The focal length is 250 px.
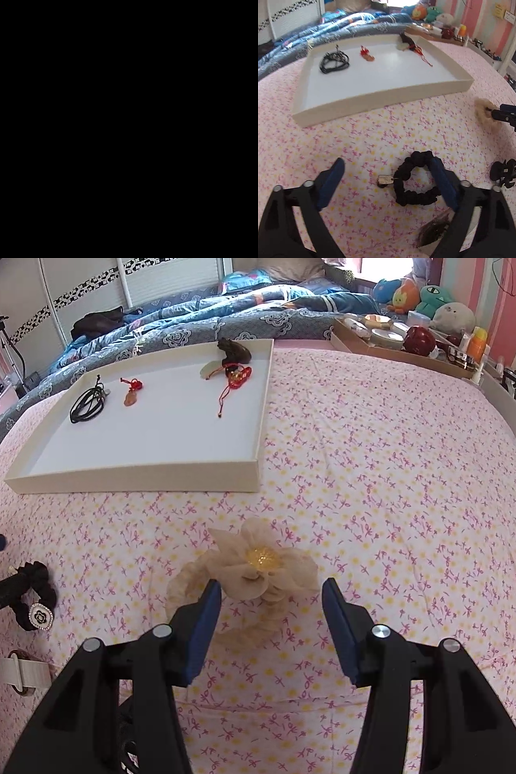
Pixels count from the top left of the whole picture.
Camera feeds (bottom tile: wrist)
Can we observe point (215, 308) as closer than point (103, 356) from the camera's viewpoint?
No

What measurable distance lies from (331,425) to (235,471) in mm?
116

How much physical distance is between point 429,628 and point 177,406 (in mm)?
313

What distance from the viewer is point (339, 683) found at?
0.372ft

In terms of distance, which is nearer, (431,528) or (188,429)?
(431,528)

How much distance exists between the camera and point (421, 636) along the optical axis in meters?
0.120

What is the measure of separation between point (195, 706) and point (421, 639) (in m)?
0.144

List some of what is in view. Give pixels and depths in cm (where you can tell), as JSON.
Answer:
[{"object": "cream fabric flower scrunchie", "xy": [266, 564], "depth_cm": 13.2}, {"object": "black scrunchie", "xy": [38, 596]}, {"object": "white strap", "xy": [28, 674]}, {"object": "black cord necklace", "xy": [87, 404]}, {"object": "red pendant", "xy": [132, 394], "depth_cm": 27.7}, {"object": "white tray", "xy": [140, 481], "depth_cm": 18.0}]

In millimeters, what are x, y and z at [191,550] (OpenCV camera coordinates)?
(-45, 24, 164)

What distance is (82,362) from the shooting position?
0.575m

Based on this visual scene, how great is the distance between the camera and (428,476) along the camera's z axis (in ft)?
0.599

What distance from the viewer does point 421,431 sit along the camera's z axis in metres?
0.215

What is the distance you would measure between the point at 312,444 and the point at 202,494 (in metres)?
0.102

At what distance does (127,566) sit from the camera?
161 millimetres

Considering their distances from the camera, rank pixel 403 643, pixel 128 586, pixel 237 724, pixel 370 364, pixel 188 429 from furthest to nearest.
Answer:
pixel 370 364 > pixel 188 429 > pixel 128 586 > pixel 237 724 > pixel 403 643

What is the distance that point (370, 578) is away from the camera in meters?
0.145

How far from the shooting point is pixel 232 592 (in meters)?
0.130

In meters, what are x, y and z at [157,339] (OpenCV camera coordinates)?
(-0.293, -0.500, 0.536)
